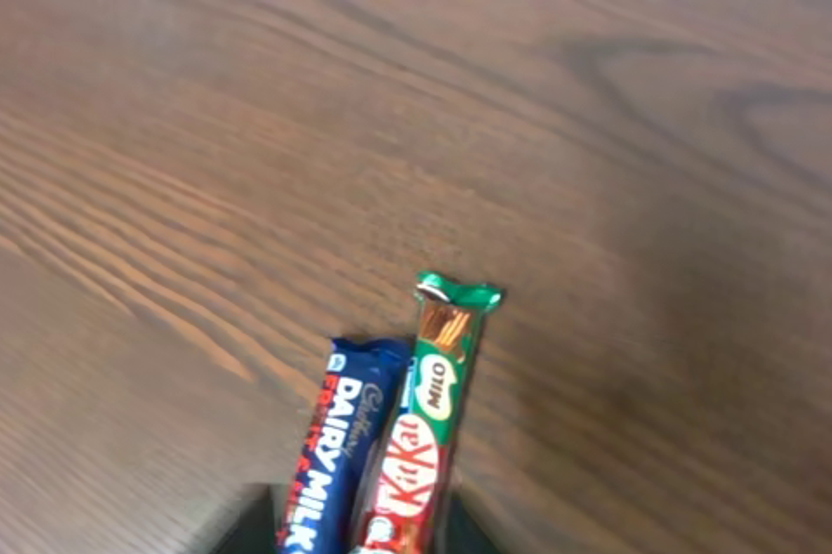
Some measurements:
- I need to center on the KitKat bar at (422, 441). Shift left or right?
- Relative to the end effector, the KitKat bar at (422, 441) falls on the right.
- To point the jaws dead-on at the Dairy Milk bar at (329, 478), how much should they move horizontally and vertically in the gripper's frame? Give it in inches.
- The sideways and vertical offset from the gripper's axis to the Dairy Milk bar at (329, 478) is 0.4 inches to the left and 3.6 inches down.
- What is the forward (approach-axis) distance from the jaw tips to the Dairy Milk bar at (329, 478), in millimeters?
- The approach depth from the fingertips to the Dairy Milk bar at (329, 478) is about 109 millimeters.
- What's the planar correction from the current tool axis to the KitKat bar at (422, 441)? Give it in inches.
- To line the gripper up with the KitKat bar at (422, 441) in its own frame, it should move 1.2 inches to the right and 3.2 inches down.
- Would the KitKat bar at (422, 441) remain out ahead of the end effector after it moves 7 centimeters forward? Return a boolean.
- True
